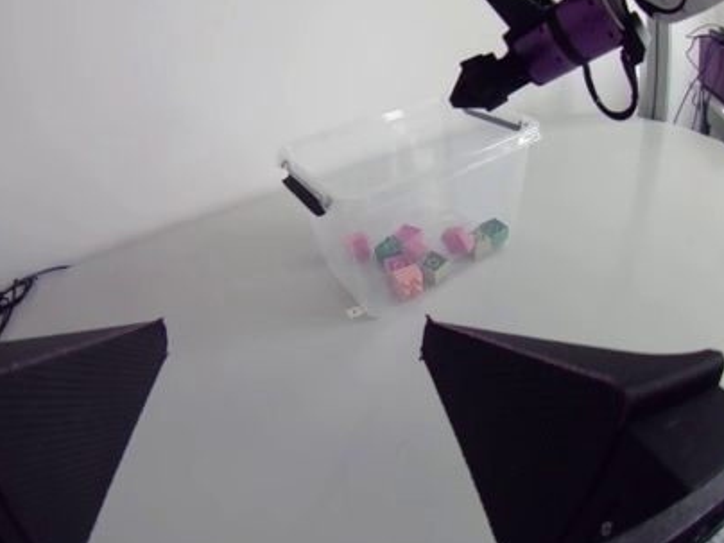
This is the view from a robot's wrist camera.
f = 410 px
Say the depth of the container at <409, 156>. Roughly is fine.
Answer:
Around 22 inches.
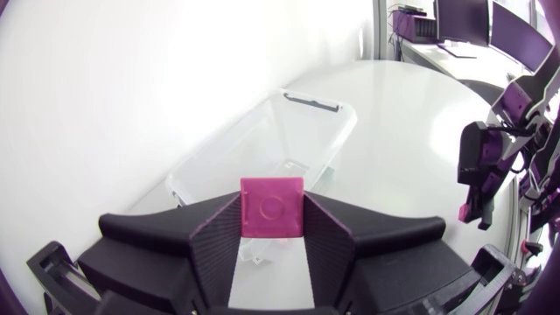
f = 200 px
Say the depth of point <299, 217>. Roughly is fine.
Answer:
Around 4 inches.
